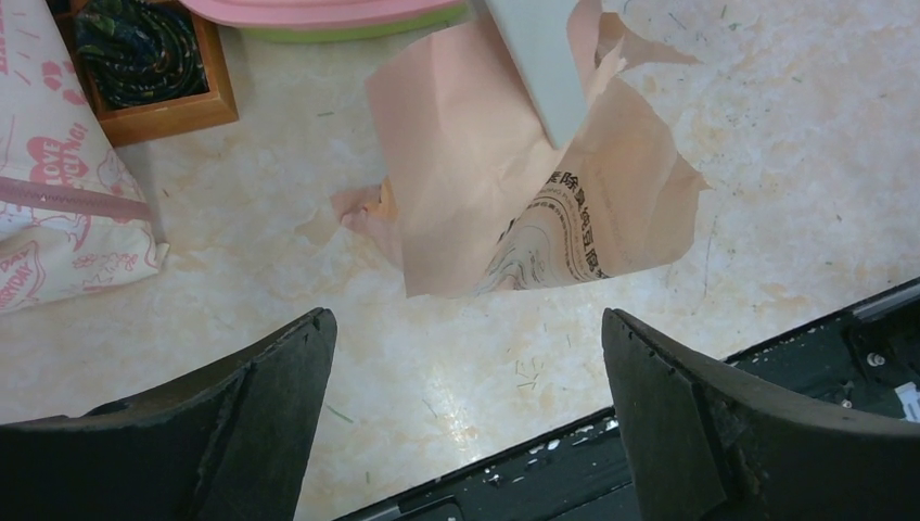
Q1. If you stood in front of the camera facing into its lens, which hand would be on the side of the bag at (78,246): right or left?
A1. Right.

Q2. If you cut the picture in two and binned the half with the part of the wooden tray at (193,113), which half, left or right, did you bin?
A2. Left.

